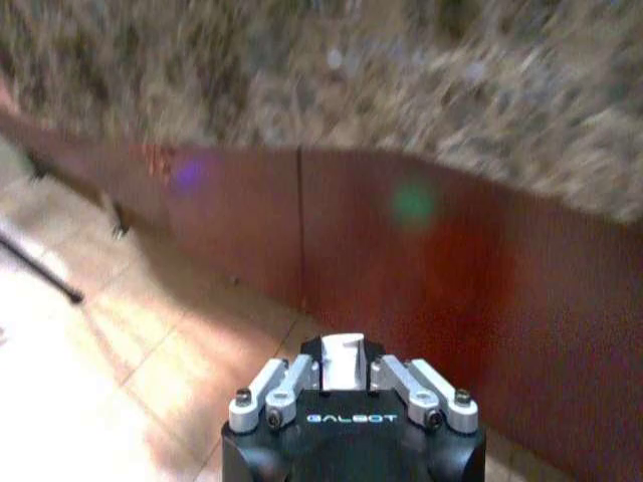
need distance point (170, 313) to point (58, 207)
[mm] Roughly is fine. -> 703 millimetres
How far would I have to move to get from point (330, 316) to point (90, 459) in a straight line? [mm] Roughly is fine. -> 645 millimetres
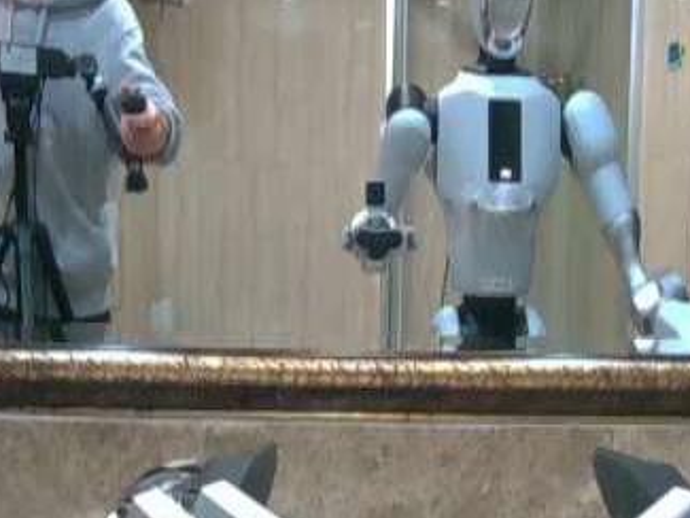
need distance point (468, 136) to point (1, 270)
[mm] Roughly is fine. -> 889 millimetres
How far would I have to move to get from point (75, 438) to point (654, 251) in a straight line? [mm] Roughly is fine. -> 1366 millimetres
